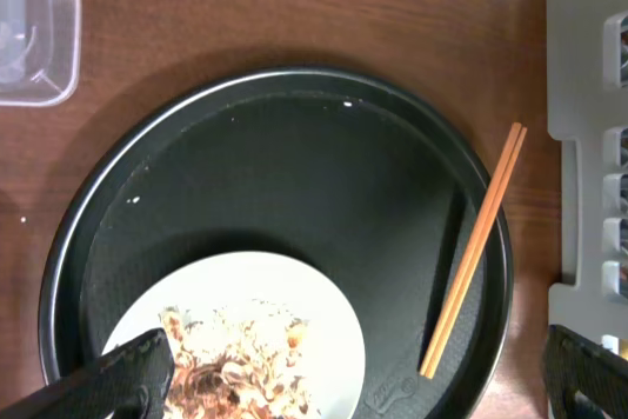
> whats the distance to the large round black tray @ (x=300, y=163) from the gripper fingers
0.221 metres.
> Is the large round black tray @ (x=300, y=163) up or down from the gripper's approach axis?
Down.
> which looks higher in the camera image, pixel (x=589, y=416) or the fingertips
The fingertips.
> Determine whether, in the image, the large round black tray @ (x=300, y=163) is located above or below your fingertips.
Above.
